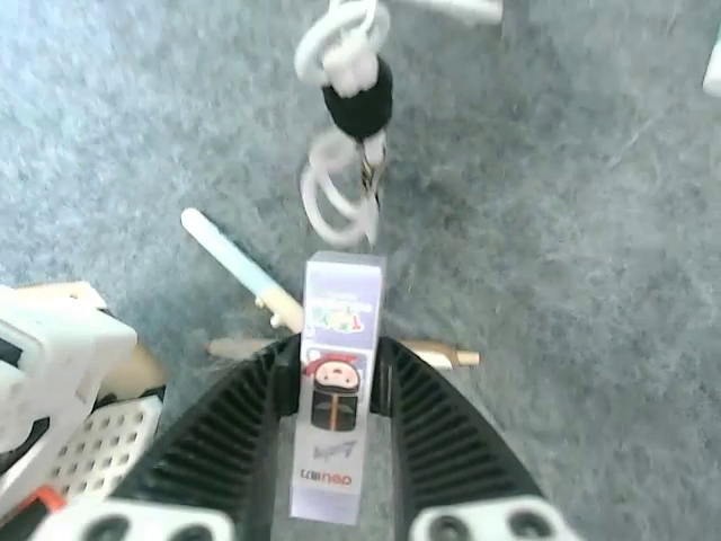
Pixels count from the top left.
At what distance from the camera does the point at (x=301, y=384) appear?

12.6 cm

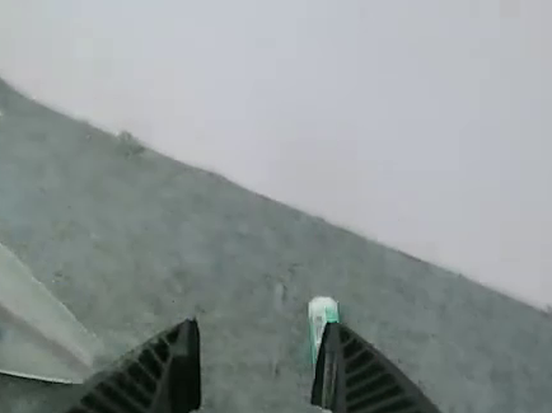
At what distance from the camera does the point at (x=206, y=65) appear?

54.9 cm

